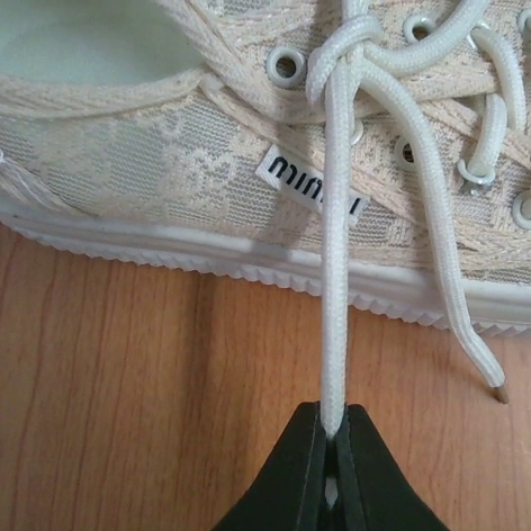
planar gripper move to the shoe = left by 35 millimetres; up by 60 millimetres
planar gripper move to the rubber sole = right by 17 millimetres; up by 19 millimetres
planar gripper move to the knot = right by 6 millimetres; up by 79 millimetres
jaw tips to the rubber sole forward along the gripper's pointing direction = 27 millimetres
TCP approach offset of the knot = 28 millimetres
